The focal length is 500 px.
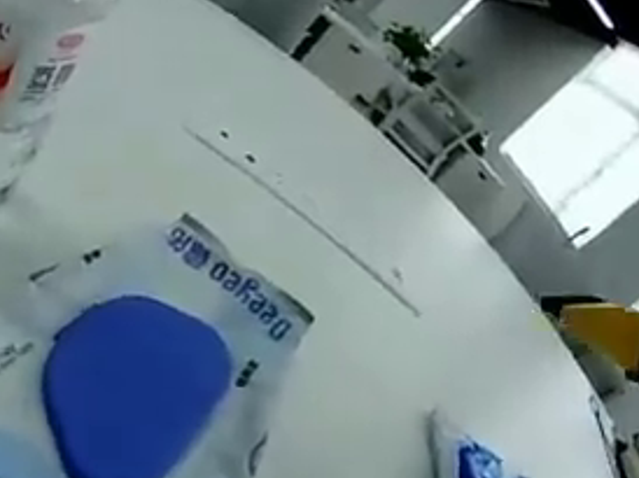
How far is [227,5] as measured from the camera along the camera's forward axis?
38.33 inches

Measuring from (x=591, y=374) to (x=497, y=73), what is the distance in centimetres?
393.8

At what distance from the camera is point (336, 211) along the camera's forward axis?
51.8 centimetres

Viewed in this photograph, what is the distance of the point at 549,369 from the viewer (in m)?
0.909

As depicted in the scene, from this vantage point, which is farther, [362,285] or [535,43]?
[535,43]

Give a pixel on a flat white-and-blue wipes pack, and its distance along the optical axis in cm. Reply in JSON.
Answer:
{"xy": [122, 402], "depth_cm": 17.8}

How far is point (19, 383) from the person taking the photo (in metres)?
0.152

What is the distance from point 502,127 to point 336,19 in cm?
229.4

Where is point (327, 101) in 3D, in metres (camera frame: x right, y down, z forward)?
(0.025, -0.246, 0.866)

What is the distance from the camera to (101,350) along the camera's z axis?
18.7 cm

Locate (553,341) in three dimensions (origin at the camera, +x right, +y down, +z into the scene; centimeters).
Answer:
(61.4, 21.8, 114.6)

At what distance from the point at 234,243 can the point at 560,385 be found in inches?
34.65

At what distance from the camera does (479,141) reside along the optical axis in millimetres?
3368

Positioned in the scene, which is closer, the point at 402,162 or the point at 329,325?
the point at 329,325

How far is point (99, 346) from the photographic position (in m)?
0.188

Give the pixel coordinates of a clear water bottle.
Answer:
(17, 47)

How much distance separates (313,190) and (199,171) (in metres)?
0.163

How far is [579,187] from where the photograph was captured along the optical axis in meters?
3.398

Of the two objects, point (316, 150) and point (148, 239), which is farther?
point (316, 150)

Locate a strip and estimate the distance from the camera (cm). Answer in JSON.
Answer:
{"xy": [297, 211], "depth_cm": 44.7}
